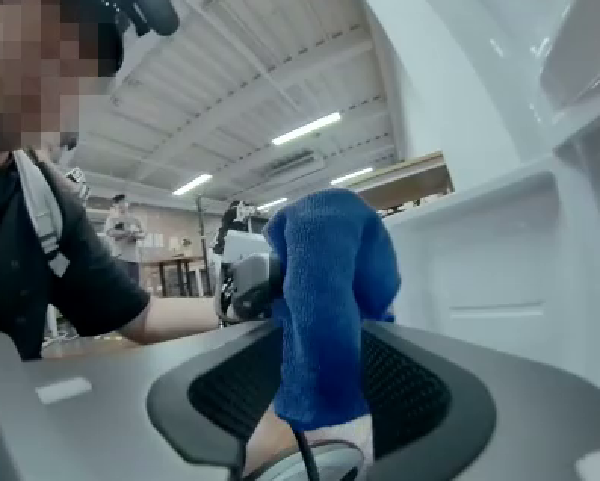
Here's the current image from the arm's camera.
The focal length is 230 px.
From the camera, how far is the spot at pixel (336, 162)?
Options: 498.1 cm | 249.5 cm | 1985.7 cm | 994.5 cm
498.1 cm

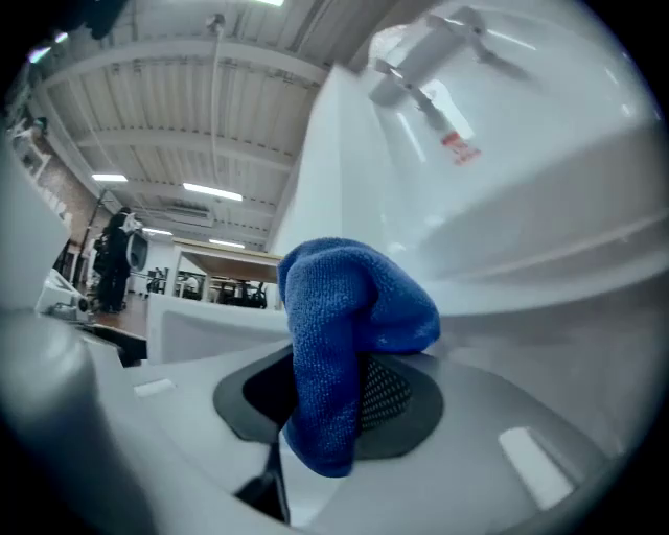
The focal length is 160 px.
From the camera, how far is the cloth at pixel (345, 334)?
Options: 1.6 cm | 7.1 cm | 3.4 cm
7.1 cm

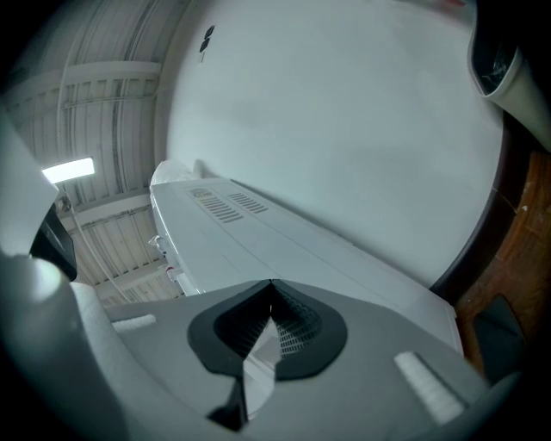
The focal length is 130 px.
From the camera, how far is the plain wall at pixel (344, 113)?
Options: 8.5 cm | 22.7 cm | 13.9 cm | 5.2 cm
22.7 cm

